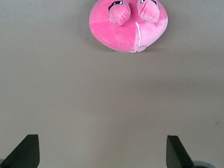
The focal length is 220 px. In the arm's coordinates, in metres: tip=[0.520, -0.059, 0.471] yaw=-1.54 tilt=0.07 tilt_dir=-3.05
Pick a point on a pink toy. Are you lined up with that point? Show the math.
Pink toy: pixel (128, 21)
Where the gripper would land: (112, 62)
Error right in the picture ≈ 0.041 m
Error up in the picture ≈ 0.110 m
Picture right, in the arm's axes = (cos(yaw), sin(yaw)) = (cos(-1.54), sin(-1.54)) = (0.031, -1.000)
Picture up, in the arm's axes = (-sin(yaw), cos(yaw)) = (1.000, 0.031)
Move = error right × picture right + error up × picture up = 0.041 × (0.031, -1.000) + 0.110 × (1.000, 0.031) = (0.111, -0.038) m
Target = tip + move = (0.520, -0.059) + (0.111, -0.038) = (0.631, -0.097) m
Length of the move = √(0.111² + (-0.038)²) = 0.117 m
Lined up (within 0.02 m)? 0.117 ≥ 0.02, so no
